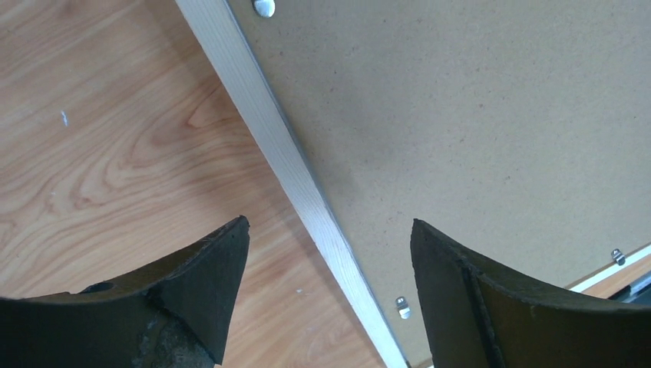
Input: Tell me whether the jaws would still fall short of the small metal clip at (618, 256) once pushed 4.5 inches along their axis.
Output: no
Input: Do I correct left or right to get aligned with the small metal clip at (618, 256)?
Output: Right!
